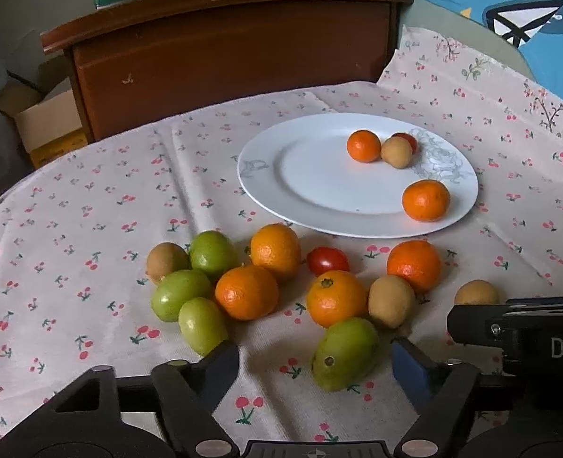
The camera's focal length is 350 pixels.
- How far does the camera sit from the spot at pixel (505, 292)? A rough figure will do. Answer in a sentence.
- Along the camera's viewing axis, the spot at pixel (505, 292) is 18 cm out.
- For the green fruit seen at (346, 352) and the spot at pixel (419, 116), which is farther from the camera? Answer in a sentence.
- Comparing the spot at pixel (419, 116) and the green fruit seen at (346, 352), the more distant object is the spot at pixel (419, 116).
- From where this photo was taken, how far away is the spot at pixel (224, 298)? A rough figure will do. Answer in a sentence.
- Seen from the camera, the spot at pixel (224, 298) lies at a depth of 17 cm.
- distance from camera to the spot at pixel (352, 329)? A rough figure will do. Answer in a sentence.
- The depth at the spot at pixel (352, 329) is 15 cm.
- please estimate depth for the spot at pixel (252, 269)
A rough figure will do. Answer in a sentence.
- The camera is separated from the spot at pixel (252, 269) by 18 cm.
